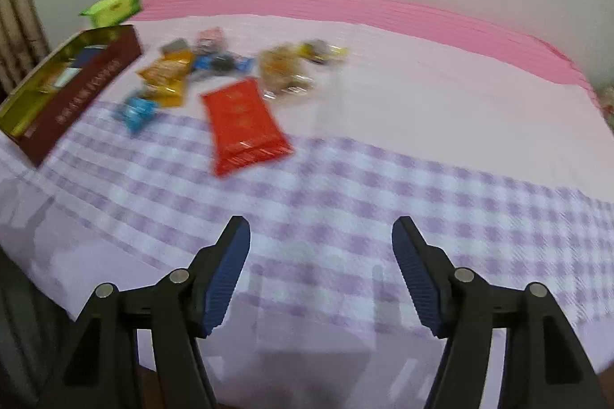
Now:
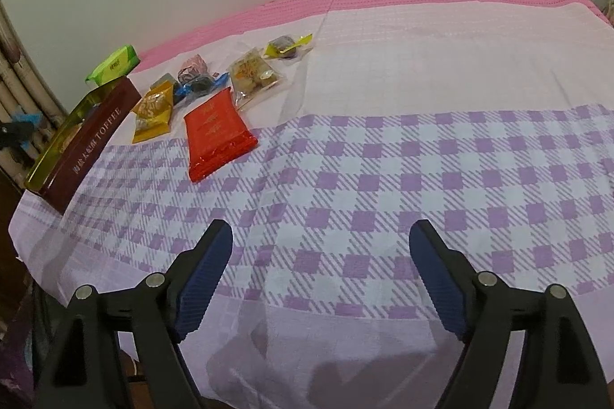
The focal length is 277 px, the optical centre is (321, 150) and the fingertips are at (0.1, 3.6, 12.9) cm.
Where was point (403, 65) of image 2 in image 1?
[430, 107]
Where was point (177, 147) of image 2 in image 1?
[191, 128]
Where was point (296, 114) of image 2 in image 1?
[332, 132]
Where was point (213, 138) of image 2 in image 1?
[242, 134]
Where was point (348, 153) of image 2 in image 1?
[381, 186]
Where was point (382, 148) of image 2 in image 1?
[410, 187]
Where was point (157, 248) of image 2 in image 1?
[168, 243]
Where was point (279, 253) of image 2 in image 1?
[322, 274]
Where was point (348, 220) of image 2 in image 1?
[381, 250]
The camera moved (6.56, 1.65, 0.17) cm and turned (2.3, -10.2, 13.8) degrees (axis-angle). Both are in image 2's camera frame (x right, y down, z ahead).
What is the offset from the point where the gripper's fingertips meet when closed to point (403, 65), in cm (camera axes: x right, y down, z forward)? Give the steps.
Match in image 1: (430, 107)
Lens distortion: small
Corrected for the turn = (430, 107) rotated by (-2.3, 10.2, -13.8) degrees = (477, 82)
Parallax in x = 477 - 403 = 74 px
Pixels from centre = 477 - 321 = 156 px
Depth = (focal length × move right - pixels from centre × move ahead) / parallax = (277 × 6.56 - 156 × 0.17) / 74 = (1817.12 - 26.52) / 74 = 1790.6 / 74 = 24.2 cm
Right of the camera ≈ 7.7 cm
Down from the camera ≈ -7.9 cm
Offset = (right, down, depth) - fingertips = (7.7, -7.9, 24.2) - (0.1, 3.6, 12.9) = (7.6, -11.5, 11.3) cm
Would closing now pinch that exact spot? no
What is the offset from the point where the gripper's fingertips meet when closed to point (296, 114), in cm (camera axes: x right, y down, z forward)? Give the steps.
Match in image 1: (332, 132)
Lens distortion: small
Corrected for the turn = (332, 132) rotated by (-2.3, 10.2, -13.8) degrees = (378, 135)
Parallax in x = 378 - 296 = 82 px
Pixels from centre = 378 - 321 = 57 px
Depth = (focal length × move right - pixels from centre × move ahead) / parallax = (277 × 6.56 - 57 × 0.17) / 82 = (1817.12 - 9.69) / 82 = 1807.43 / 82 = 22.0 cm
Right of the camera = (x - centre x) × depth / focal length = (296 - 321) × 22.0 / 277 = -2.0 cm
Down from the camera = (y - centre y) × depth / focal length = (114 - 150) × 22.0 / 277 = -2.9 cm
Offset = (right, down, depth) - fingertips = (-2.0, -2.9, 22.0) - (0.1, 3.6, 12.9) = (-2.1, -6.5, 9.1) cm
Would closing now pinch that exact spot? no
